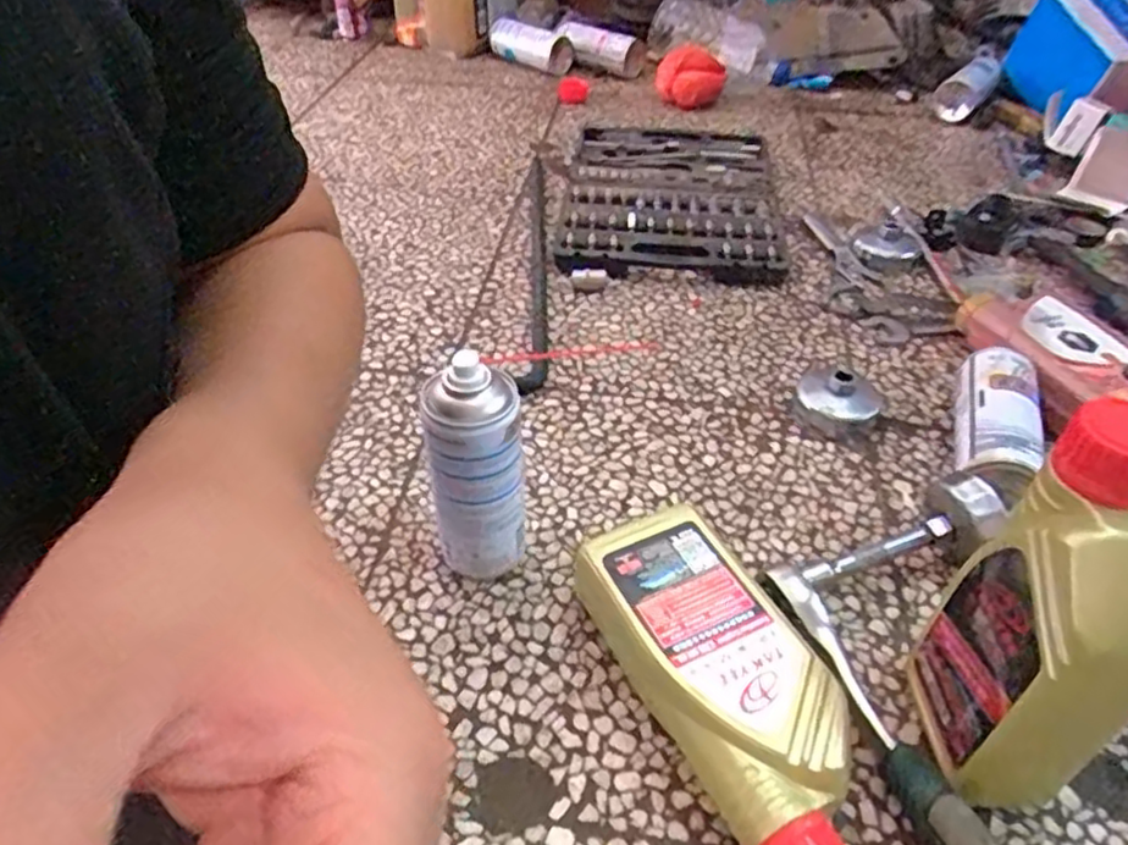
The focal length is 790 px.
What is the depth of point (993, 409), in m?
0.644
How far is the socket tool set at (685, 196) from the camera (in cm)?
101.5
